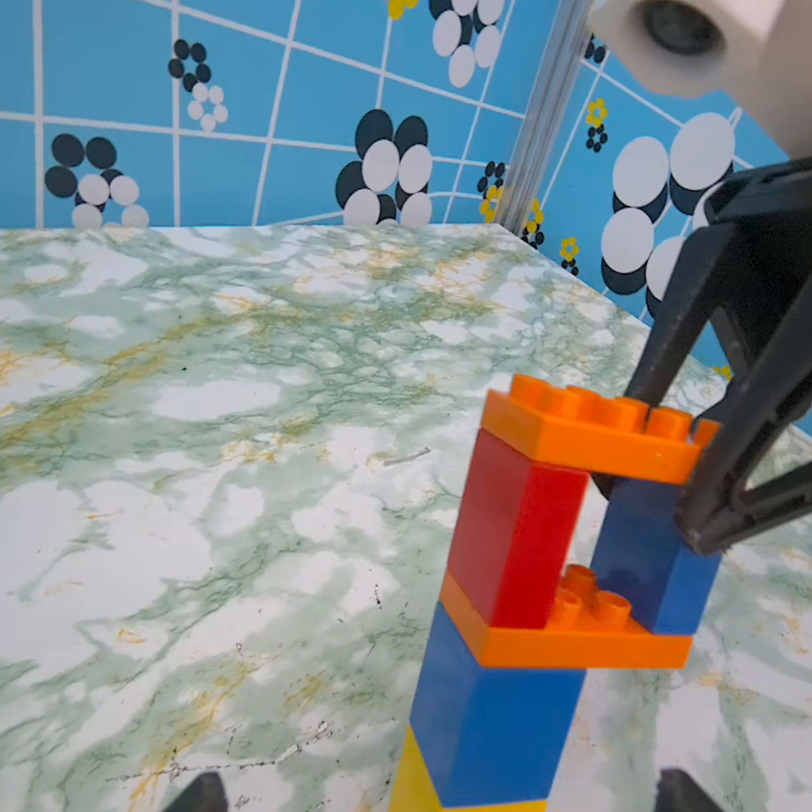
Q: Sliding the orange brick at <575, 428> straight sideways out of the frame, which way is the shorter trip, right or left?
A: right
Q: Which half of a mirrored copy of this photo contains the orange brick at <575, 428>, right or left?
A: left
